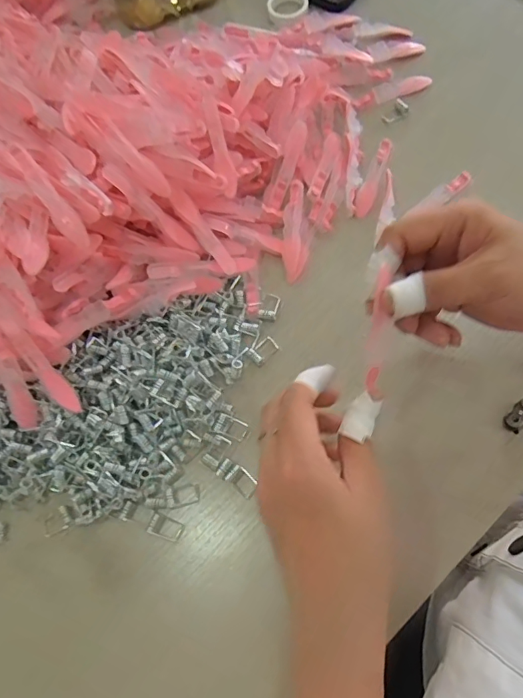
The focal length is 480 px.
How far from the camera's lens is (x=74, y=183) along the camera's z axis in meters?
0.348

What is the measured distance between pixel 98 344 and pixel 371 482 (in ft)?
0.771

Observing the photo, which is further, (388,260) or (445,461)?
(445,461)

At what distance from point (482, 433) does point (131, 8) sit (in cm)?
52.9

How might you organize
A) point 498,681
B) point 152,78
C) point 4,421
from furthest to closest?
1. point 152,78
2. point 4,421
3. point 498,681

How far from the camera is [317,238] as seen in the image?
1.309 feet

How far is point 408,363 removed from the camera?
0.342 metres

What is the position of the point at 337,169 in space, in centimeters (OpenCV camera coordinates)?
(6.6, -14.9, 41.2)

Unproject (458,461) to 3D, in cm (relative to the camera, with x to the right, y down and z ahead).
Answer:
(13.7, 7.8, 31.0)

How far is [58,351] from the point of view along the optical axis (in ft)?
1.191

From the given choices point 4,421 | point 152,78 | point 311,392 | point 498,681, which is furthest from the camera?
point 152,78

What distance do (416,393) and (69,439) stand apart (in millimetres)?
249

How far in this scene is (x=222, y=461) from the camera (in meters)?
0.337

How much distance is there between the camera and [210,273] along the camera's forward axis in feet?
1.243

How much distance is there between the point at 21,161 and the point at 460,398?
34.0 cm

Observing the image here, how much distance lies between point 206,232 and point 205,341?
8.2cm

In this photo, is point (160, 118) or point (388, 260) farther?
point (160, 118)

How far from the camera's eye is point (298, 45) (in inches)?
18.78

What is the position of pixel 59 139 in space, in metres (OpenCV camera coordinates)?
(-0.142, -0.149, 0.384)

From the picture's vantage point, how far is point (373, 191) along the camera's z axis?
0.405 meters

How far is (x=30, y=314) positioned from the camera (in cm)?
32.9

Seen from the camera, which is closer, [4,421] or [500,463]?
[500,463]

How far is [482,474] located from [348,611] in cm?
14.6
